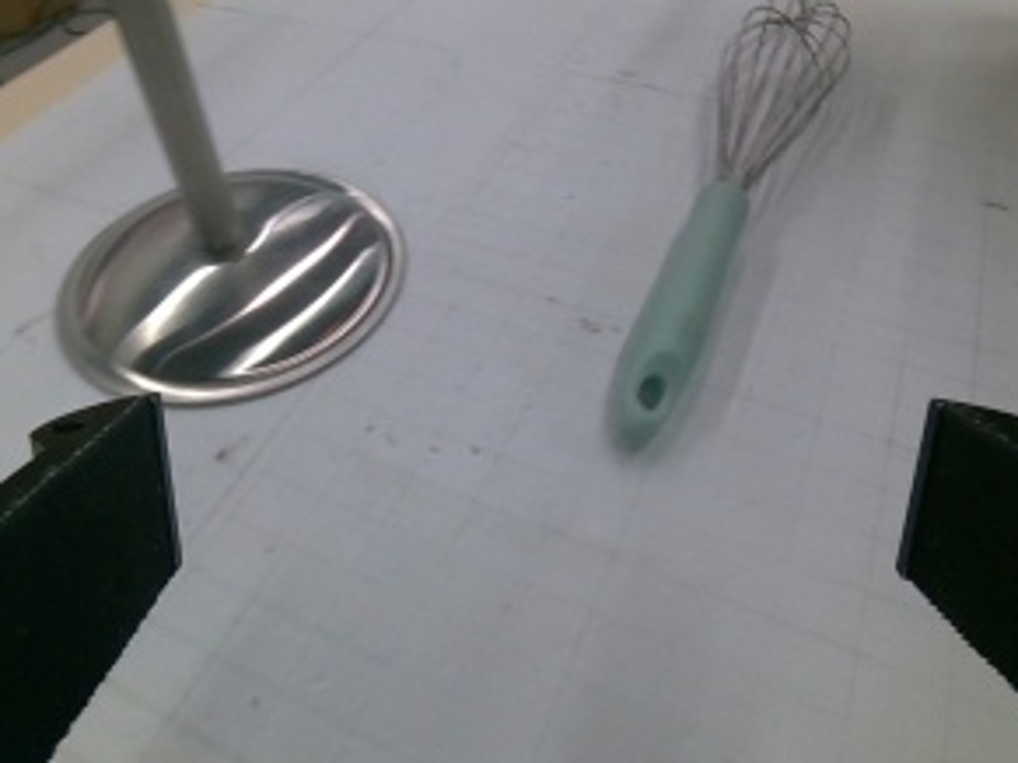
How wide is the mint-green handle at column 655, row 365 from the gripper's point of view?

Something like 0.9 inches.

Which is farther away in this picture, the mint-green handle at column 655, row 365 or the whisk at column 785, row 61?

The whisk is further.

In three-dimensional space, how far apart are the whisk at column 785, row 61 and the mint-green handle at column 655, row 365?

It comes to 10.6 inches.

